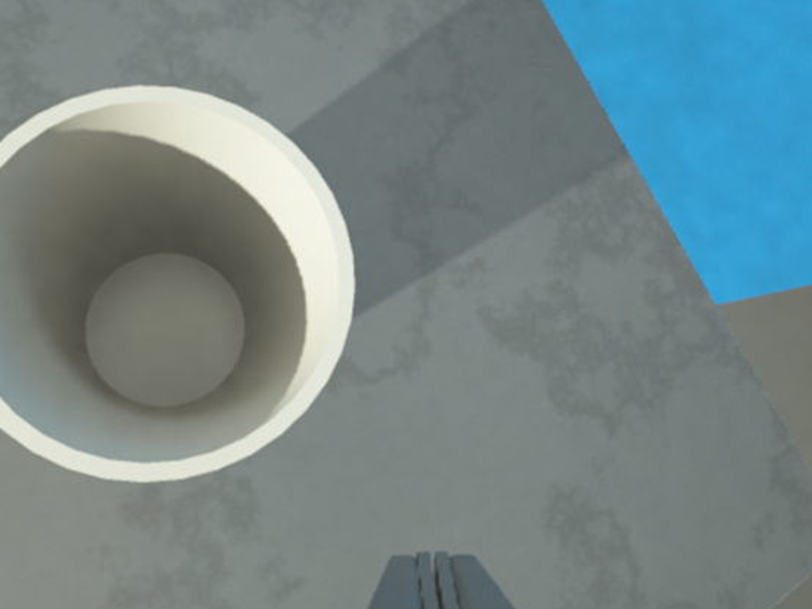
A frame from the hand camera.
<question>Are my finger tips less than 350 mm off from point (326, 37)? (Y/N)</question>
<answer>Y</answer>
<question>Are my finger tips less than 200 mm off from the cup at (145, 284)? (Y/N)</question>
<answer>Y</answer>
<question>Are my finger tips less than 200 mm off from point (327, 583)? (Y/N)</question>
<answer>Y</answer>
